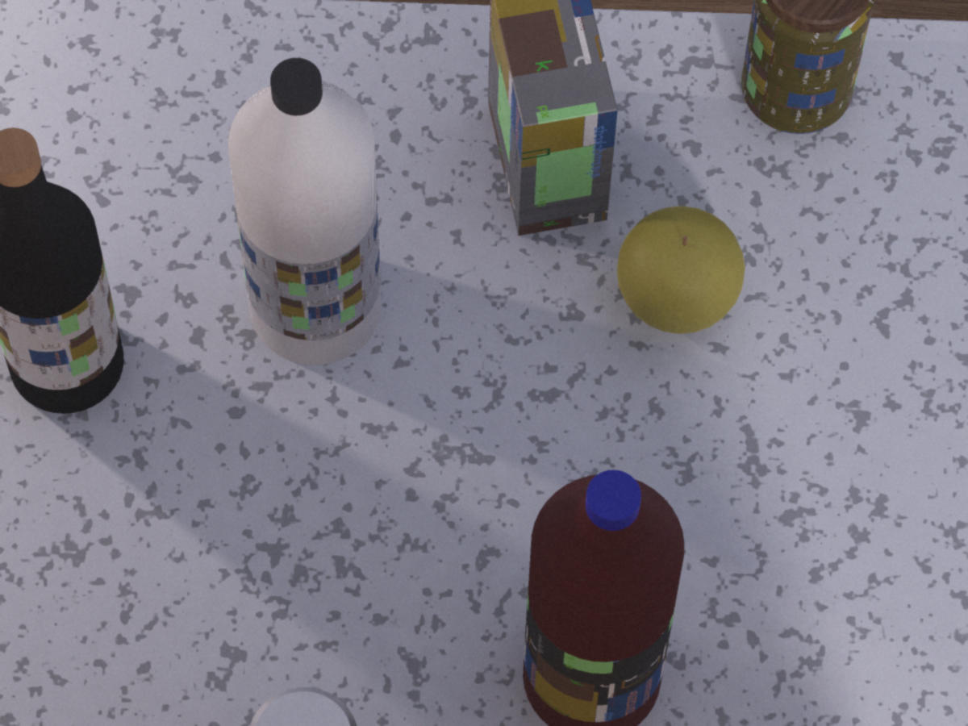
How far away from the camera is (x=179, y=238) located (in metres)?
2.26

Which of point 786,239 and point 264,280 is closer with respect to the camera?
point 264,280

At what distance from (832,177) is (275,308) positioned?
400 millimetres

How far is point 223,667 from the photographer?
2137 mm

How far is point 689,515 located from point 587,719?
17.3 cm

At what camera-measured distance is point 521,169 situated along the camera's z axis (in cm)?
217.1

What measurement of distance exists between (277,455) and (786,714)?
14.56 inches

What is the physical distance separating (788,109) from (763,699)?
40.4 centimetres

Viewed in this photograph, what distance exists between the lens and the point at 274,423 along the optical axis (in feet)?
7.23

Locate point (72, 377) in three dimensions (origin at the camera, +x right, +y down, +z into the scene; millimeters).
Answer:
(-263, 10, 2157)

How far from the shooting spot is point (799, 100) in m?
2.24

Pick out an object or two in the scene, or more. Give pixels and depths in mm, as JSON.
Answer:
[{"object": "box", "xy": [551, 111], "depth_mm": 2121}]

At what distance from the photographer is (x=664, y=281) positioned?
2171mm

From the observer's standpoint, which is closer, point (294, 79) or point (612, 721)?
point (294, 79)

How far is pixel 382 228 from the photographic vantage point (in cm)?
226.3

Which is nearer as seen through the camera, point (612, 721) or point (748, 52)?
point (612, 721)

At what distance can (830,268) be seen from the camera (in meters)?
2.25

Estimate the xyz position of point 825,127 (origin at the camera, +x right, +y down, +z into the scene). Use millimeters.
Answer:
(232, -160, 2289)
